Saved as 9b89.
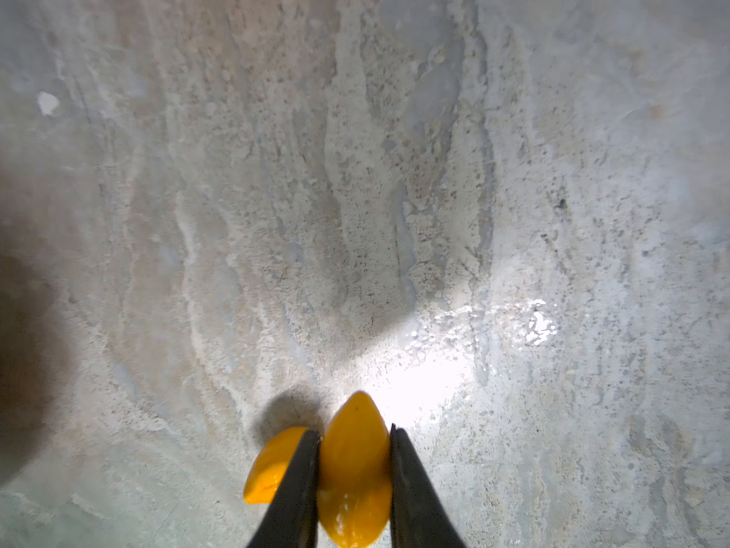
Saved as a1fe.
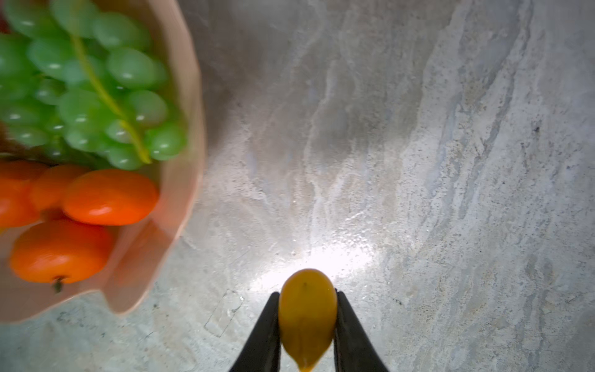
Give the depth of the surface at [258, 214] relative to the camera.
Roughly 172 millimeters.
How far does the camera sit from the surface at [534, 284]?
Roughly 159 millimeters.
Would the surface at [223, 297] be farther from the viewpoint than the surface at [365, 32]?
Yep.
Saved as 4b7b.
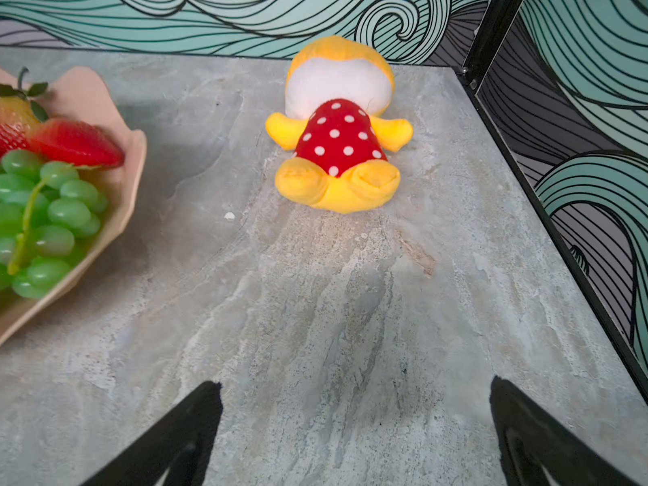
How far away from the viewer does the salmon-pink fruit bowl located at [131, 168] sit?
Roughly 201 millimeters.
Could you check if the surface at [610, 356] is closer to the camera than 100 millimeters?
Nope.
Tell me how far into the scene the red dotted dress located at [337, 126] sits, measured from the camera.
Roughly 229 millimeters.
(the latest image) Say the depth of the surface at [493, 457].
Roughly 169 millimeters.
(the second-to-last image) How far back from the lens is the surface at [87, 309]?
Roughly 219 millimeters.
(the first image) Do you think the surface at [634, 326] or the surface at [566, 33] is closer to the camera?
The surface at [566, 33].
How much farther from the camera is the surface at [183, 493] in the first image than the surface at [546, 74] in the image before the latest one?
30 millimeters.
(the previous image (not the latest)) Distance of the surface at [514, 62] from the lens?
Roughly 130 millimeters.
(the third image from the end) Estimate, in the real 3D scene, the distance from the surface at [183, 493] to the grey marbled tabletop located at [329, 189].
Roughly 166 millimeters.
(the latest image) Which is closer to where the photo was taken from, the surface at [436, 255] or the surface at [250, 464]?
The surface at [250, 464].
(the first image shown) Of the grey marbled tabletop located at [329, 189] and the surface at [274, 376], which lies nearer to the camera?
The grey marbled tabletop located at [329, 189].
